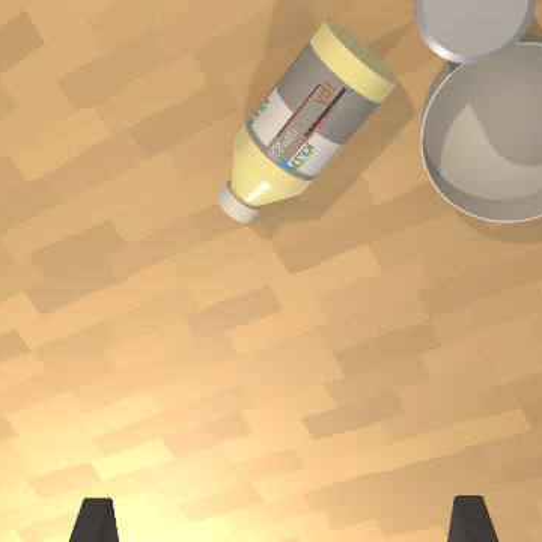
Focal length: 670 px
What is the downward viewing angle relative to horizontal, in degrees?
61
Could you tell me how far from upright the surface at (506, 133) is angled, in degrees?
90
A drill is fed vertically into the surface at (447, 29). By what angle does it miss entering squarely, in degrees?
0
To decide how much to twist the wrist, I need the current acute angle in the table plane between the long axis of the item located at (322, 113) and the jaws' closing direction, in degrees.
52
